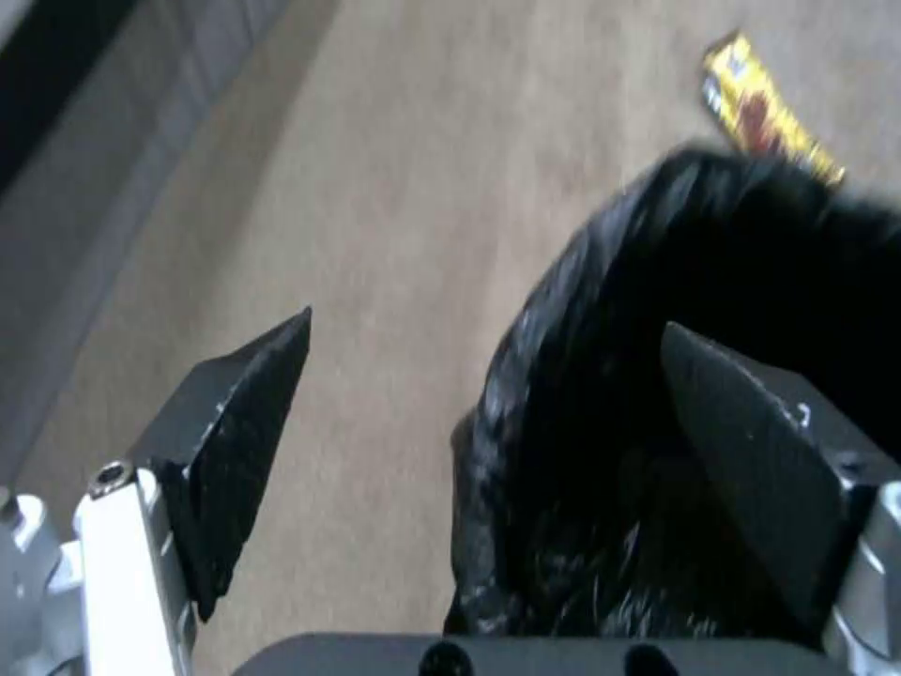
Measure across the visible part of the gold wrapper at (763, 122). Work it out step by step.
True size ~ 7.3 cm
Endpoints: (737, 143), (786, 106)
Size in the image = sqrt((786 - 737)**2 + (143 - 106)**2) = 61 px
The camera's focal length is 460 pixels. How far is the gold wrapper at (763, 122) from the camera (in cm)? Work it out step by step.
Depth = focal length * true size / size in the image = 460 * 7.3 / 61 = 55.0 cm
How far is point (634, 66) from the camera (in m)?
0.643
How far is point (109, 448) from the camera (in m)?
0.459
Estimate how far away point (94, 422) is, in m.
0.470
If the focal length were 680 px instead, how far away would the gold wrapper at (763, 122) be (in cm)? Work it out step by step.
Depth = focal length * true size / size in the image = 680 * 7.3 / 61 = 81.4 cm
